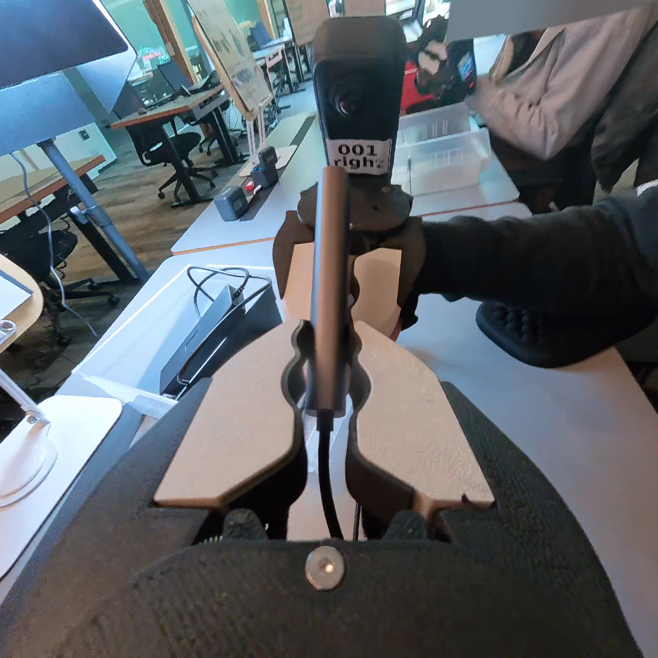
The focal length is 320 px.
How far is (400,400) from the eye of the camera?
3.38 inches

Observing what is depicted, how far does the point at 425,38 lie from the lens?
834mm

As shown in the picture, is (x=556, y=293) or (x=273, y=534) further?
(x=556, y=293)

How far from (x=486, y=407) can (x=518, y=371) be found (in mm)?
61

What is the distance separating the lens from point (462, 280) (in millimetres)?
308

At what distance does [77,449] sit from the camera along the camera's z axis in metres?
0.405

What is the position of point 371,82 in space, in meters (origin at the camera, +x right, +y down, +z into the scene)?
(0.020, -0.117, 0.163)

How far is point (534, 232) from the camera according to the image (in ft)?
1.032

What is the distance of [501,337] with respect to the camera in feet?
1.228

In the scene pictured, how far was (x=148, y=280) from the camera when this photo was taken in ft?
2.336

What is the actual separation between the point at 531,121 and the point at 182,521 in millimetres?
1063

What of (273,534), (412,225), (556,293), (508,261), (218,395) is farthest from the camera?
(556,293)

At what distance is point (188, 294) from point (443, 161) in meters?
0.538

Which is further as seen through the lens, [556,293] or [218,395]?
[556,293]

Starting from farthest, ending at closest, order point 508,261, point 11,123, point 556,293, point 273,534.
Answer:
point 11,123 > point 556,293 > point 508,261 > point 273,534

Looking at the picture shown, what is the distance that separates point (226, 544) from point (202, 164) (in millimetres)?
4919

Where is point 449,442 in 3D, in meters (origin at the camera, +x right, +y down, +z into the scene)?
(0.028, 0.027, 0.074)

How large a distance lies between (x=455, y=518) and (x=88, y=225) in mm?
2655

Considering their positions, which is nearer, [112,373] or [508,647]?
[508,647]

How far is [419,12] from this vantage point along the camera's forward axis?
288.3 centimetres

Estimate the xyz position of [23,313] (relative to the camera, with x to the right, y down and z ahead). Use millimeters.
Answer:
(-354, -16, 374)

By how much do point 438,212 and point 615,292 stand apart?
36.6cm

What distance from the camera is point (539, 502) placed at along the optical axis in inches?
2.42
